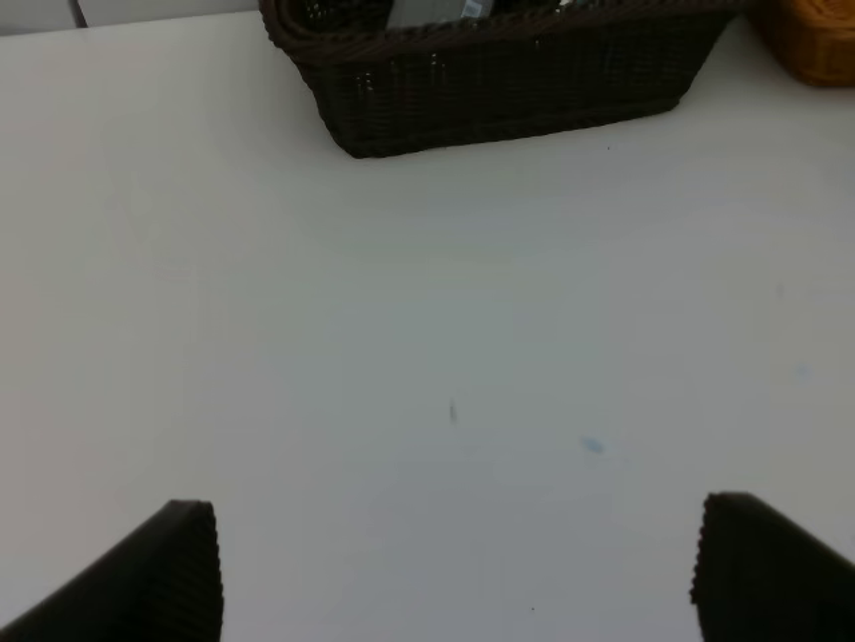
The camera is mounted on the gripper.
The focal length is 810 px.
Q1. What 3D move, in the hand's own frame, puts the fingertips on the dark basket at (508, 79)?
A1. 46 millimetres right, 17 millimetres up and 432 millimetres forward.

